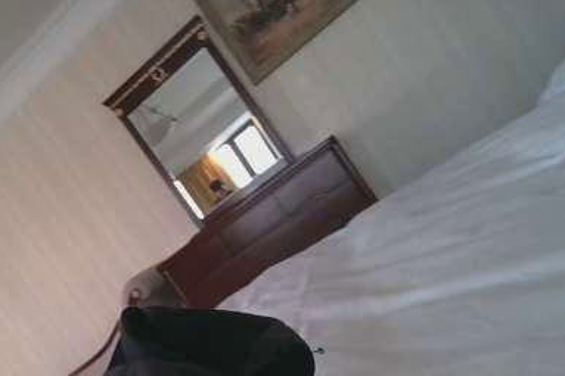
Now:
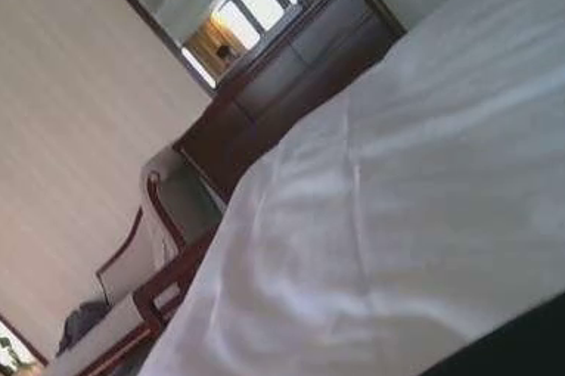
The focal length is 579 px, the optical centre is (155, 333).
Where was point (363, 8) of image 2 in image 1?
[340, 173]
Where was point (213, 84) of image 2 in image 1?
[201, 216]
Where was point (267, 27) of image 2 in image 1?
[258, 171]
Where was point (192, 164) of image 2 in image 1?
[173, 286]
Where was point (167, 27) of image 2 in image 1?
[164, 161]
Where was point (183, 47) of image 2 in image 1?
[177, 180]
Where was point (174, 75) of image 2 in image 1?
[166, 204]
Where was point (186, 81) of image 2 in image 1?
[177, 211]
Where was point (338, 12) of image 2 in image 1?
[317, 173]
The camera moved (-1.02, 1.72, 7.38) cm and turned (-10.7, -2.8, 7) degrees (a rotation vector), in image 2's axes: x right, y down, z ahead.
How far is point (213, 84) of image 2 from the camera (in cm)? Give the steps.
Same point in image 1: (201, 216)
Lens distortion: small
Without the rotation = (201, 216) rotated by (10.7, 2.8, -7) degrees = (211, 90)
Parallax in y = 90 − 84 = 6 px, too small to triangulate
Depth by eye ≈ 326.6 cm
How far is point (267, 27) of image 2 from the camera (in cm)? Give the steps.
Same point in image 1: (258, 171)
Lens distortion: small
Without the rotation = (258, 171) rotated by (10.7, 2.8, -7) degrees = (267, 30)
Parallax in y = 30 − 27 = 3 px, too small to triangulate
Depth by eye ≈ 312.5 cm
